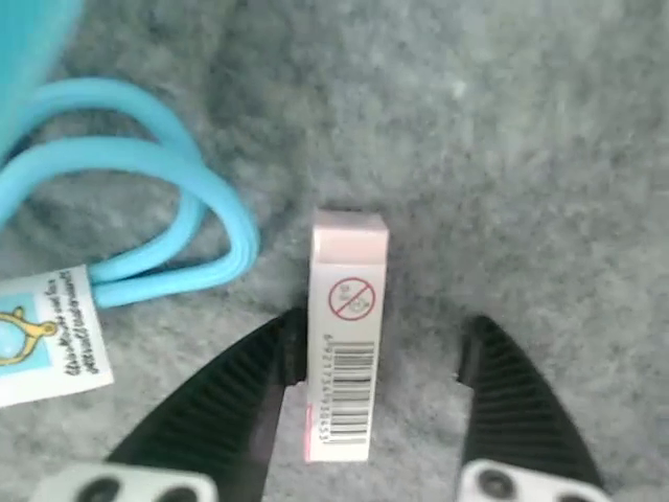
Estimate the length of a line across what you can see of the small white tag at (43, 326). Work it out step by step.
Physical size ≈ 2.8 cm
Edge pixels: (34, 276), (57, 395)
Apparent size = √((57 - 34)² + (395 - 276)²) = 121 px
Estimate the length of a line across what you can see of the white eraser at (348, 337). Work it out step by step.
Physical size ≈ 1.6 cm
Edge pixels: (309, 335), (380, 340)
Apparent size = √((380 - 309)² + (340 - 335)²) = 71 px
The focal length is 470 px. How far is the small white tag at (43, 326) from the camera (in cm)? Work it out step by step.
Distance from the camera = focal length · physical size / apparent size = 470 · 2.8 / 121 = 10.9 cm
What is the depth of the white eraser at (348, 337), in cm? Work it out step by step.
Distance from the camera = focal length · physical size / apparent size = 470 · 1.6 / 71 = 10.6 cm
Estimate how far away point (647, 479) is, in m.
0.132
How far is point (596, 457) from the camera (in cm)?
13.0
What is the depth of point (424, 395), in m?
0.124
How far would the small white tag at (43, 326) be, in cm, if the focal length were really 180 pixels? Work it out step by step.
Distance from the camera = focal length · physical size / apparent size = 180 · 2.8 / 121 = 4.2 cm
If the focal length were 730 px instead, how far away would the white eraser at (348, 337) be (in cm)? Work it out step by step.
Distance from the camera = focal length · physical size / apparent size = 730 · 1.6 / 71 = 16.5 cm
